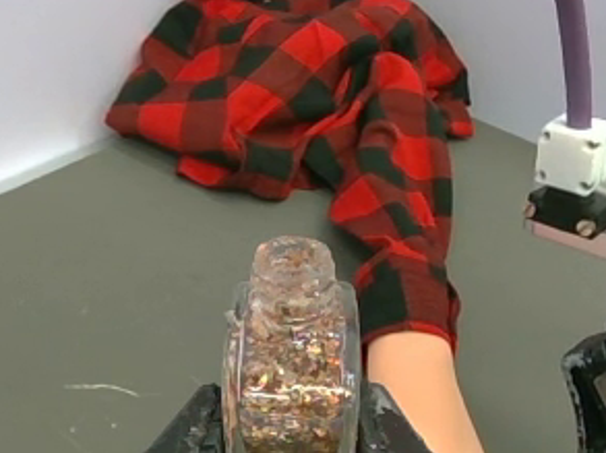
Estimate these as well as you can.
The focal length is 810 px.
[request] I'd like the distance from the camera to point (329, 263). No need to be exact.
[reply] 12 centimetres
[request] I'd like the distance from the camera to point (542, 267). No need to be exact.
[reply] 56 centimetres
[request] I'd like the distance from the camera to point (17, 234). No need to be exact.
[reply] 55 centimetres
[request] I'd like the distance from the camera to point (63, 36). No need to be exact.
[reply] 61 centimetres
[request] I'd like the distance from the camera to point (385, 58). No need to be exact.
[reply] 65 centimetres
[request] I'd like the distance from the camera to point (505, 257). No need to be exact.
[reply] 57 centimetres
